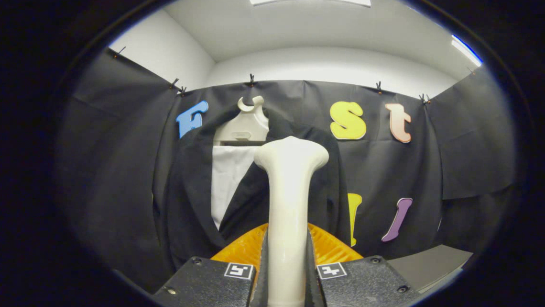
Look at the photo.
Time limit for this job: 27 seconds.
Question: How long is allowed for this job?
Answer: 27 seconds

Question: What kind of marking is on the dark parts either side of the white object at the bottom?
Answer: Each one carries a small square tag with a black-and-white pattern.

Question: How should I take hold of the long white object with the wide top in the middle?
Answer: Grip it firmly around its narrow shaft, below the wider top.

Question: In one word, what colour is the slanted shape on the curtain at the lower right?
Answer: Purple

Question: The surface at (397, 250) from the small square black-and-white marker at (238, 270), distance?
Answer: Looks like 105 centimetres.

